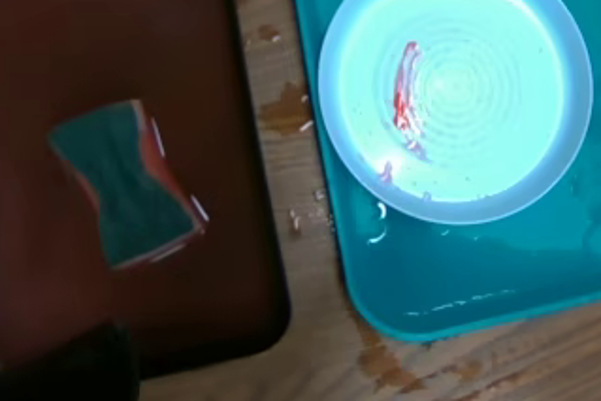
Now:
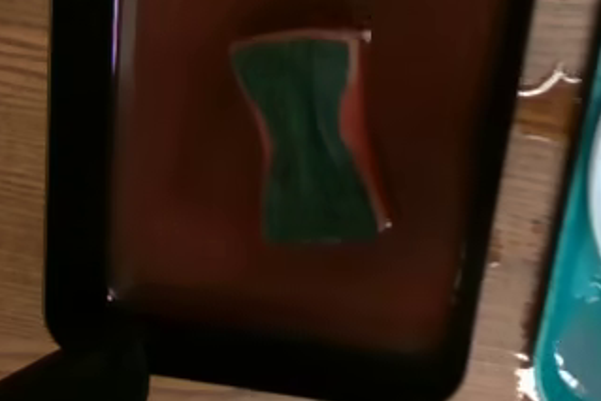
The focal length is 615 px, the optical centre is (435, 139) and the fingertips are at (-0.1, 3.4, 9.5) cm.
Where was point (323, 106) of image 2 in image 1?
[125, 151]
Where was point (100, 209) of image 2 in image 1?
out of view
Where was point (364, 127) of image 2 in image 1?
[162, 160]
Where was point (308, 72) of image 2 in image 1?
[107, 130]
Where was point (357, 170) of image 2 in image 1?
[166, 190]
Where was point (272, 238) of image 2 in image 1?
[116, 261]
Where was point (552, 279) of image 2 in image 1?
[338, 227]
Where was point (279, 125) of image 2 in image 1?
[97, 176]
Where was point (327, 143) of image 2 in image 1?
[137, 177]
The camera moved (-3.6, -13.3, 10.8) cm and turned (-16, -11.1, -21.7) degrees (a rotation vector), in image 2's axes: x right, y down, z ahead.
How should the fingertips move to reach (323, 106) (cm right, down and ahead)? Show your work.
In image 1: (125, 151)
Lens distortion: small
Corrected for the turn = (125, 151) rotated by (16, 11.1, 21.7) degrees = (297, -109)
Parallax in y = -109 - 106 = -215 px
Pixels from centre = -109 - 139 = -248 px
Depth = (focal length * move down - pixels from centre * move ahead) / parallax = (615 * (-13.3) - (-248) * 10.8) / (-215) = (-8179.5 - (-2678.4)) / (-215) = -5501.1 / (-215) = 25.6 cm
Right of the camera = (x - centre x) * depth / focal length = (323 - 435) * 25.6 / 615 = -4.7 cm
Down from the camera = (y - centre y) * depth / focal length = (106 - 139) * 25.6 / 615 = -1.4 cm
From the fingertips = (right, down, depth) - fingertips = (-4.7, -1.4, 25.6) - (-0.1, 3.4, 9.5) = (-4.6, -4.8, 16.1) cm
Between the fingers? no
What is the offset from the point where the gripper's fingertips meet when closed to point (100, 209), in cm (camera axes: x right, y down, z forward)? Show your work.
In image 1: out of view, so can't triangulate
Depth by eye ~ 28.6 cm
Right of the camera = (x - centre x) * depth / focal length = (100 - 435) * 28.6 / 615 = -15.6 cm
Down from the camera = (y - centre y) * depth / focal length = (209 - 139) * 28.6 / 615 = 3.3 cm
From the fingertips = (right, down, depth) - fingertips = (-15.6, 3.3, 28.6) - (-0.1, 3.4, 9.5) = (-15.5, -0.1, 19.1) cm
Between the fingers? no
